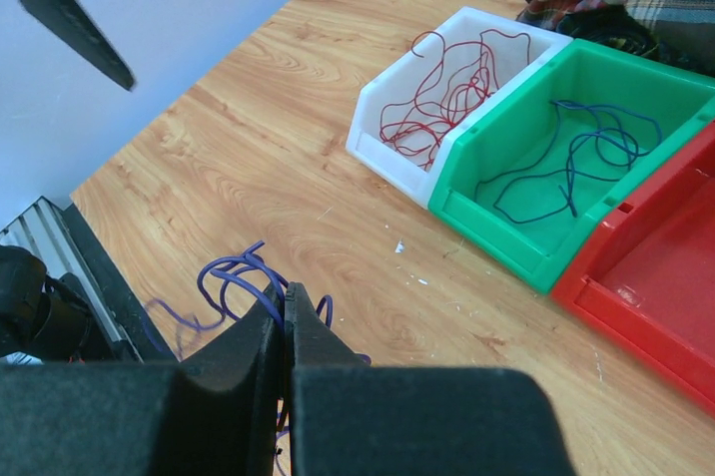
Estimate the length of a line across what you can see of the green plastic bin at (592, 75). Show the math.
True size ≈ 18.3 cm
Opposite edges: (476, 243), (651, 61)
Apparent size = √((651 - 476)² + (243 - 61)²) = 252 px
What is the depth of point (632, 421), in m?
0.275
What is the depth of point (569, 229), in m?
0.349
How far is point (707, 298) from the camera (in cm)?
29.3
